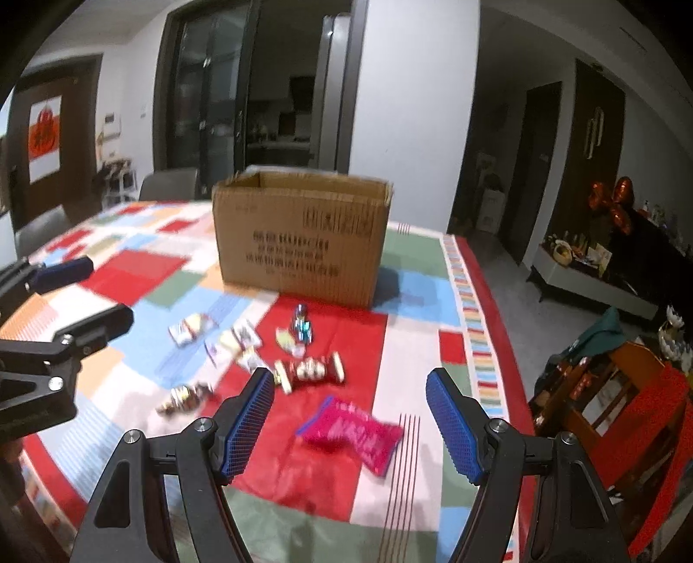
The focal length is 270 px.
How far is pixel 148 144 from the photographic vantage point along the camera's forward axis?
1373 millimetres

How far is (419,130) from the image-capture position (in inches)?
45.26

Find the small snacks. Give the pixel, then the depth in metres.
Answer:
[247, 335], 0.296 metres

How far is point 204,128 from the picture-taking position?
139.5 cm

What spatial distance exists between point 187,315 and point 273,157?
3.53 metres

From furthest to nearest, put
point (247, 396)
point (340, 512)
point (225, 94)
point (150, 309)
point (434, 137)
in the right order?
point (225, 94) → point (434, 137) → point (150, 309) → point (340, 512) → point (247, 396)

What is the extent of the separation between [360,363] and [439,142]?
1317mm

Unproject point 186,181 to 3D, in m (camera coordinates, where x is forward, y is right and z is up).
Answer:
(0.803, -0.624, 0.443)

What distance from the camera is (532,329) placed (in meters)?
1.56

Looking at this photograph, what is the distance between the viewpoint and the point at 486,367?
294 mm

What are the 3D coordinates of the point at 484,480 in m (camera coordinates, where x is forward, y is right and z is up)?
(0.058, 0.039, -0.054)

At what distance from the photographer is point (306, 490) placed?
0.17 metres

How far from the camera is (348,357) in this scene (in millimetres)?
296

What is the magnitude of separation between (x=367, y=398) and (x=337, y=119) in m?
1.51

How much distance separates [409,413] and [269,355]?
0.16m

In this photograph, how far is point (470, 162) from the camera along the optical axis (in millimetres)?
3094

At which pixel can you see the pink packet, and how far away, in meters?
[351, 429], 0.196 meters

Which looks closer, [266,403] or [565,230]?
[266,403]

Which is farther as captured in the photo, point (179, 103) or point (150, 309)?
point (179, 103)
